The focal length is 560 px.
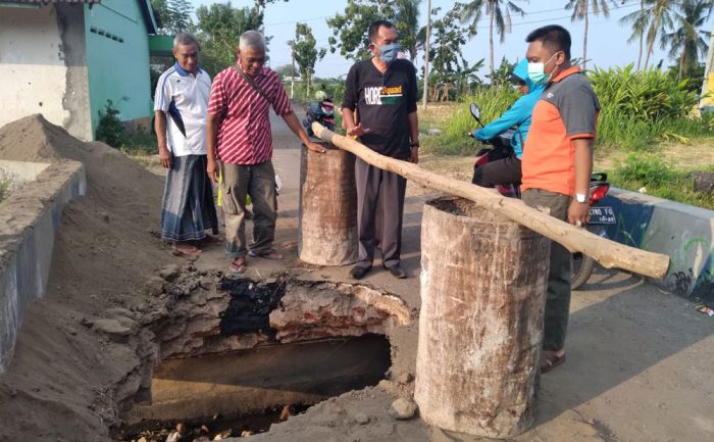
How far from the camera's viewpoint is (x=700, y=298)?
4.29 m

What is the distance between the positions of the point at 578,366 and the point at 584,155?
1.31 m

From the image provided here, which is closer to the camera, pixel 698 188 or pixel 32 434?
pixel 32 434

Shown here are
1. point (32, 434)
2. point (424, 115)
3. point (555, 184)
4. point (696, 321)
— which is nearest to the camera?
point (32, 434)

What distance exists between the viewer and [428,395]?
2.69 meters

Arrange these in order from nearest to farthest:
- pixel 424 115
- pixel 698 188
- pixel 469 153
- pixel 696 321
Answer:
pixel 696 321 → pixel 698 188 → pixel 469 153 → pixel 424 115

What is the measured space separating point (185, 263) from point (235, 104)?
1412mm

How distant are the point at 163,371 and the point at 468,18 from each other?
36090mm

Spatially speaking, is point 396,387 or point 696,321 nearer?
point 396,387

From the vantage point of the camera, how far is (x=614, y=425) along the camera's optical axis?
271 centimetres

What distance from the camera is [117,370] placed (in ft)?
10.4

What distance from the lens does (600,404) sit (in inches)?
114

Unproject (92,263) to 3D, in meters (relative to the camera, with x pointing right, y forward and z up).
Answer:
(-1.97, 4.15, -0.32)

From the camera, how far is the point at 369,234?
14.6ft

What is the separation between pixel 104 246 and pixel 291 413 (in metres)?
2.09

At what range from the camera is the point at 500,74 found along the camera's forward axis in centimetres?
1745

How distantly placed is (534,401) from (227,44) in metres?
26.6

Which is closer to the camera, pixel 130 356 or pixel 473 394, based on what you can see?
pixel 473 394

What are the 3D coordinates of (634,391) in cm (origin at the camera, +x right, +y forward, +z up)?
(152, 303, -93)

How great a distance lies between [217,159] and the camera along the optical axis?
14.5 feet

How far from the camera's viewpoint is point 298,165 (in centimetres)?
1004

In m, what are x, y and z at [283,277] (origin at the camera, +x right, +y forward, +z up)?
(-0.58, 4.39, -0.44)

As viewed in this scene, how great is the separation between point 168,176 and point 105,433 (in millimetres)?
2627
